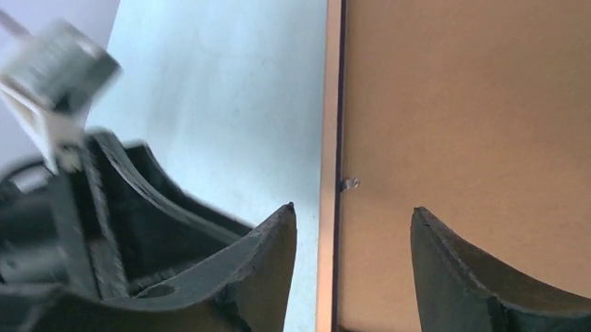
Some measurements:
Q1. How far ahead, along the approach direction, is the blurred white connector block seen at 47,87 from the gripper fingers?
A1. 7.5 cm.

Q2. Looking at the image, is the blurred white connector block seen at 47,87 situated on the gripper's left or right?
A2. Left.

